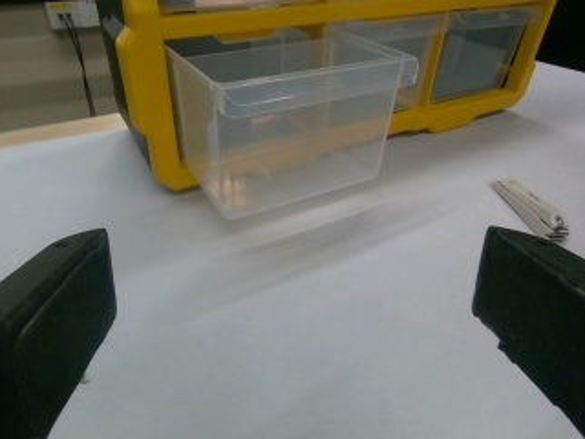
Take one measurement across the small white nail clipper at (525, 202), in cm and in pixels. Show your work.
Real span ≈ 6.3 cm
Edges: (502, 179), (563, 240)
Span in pixels = sqrt((563 - 502)^2 + (240 - 179)^2) = 86 px
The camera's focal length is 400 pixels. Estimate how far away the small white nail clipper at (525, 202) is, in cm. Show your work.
Depth = focal length * real span / span in pixels = 400 * 6.3 / 86 = 29.3 cm
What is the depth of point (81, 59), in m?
1.268
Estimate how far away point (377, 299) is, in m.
0.214
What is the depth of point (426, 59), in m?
0.341
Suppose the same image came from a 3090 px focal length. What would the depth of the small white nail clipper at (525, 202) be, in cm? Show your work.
Depth = focal length * real span / span in pixels = 3090 * 6.3 / 86 = 226.4 cm
